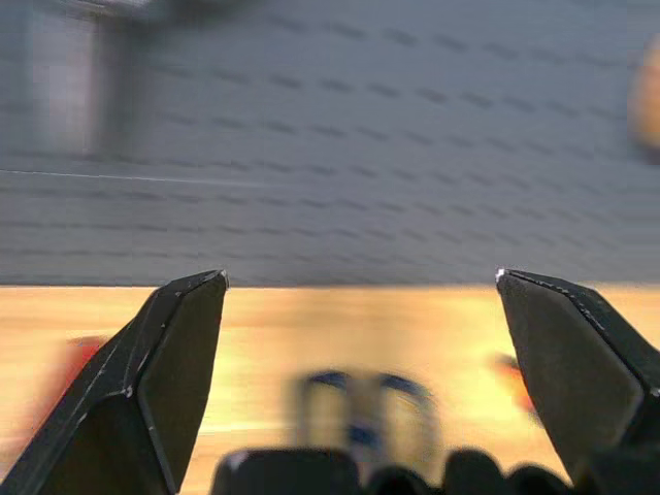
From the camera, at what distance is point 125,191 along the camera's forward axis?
0.992 feet

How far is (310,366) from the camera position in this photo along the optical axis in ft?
0.948

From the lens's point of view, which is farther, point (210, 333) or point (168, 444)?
point (210, 333)

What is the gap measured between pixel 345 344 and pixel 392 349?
3.6 centimetres

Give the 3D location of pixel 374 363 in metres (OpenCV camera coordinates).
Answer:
(0.032, 0.084, 0.298)

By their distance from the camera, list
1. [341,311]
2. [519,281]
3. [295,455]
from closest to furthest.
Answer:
[295,455], [519,281], [341,311]

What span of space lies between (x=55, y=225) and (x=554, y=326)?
35.4 centimetres

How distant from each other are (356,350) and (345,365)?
0.016 meters

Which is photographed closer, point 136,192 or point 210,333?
point 210,333

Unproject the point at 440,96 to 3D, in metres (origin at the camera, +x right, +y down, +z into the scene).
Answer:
(0.078, -0.109, 0.288)

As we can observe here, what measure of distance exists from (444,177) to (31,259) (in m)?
0.351

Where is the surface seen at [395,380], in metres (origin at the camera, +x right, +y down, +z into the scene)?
(0.046, 0.094, 0.291)

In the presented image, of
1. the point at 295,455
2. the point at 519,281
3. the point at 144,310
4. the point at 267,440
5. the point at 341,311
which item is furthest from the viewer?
the point at 341,311

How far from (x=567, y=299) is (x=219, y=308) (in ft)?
0.251

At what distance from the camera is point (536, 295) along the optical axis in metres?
0.089

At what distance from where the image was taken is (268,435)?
0.821 ft

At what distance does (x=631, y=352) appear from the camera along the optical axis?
0.214 ft

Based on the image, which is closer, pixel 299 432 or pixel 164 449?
pixel 164 449

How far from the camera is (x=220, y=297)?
0.102m

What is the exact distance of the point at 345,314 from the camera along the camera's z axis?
12.68 inches

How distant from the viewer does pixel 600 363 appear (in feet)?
0.223

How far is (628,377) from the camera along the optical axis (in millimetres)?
63

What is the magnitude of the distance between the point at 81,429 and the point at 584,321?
0.083m
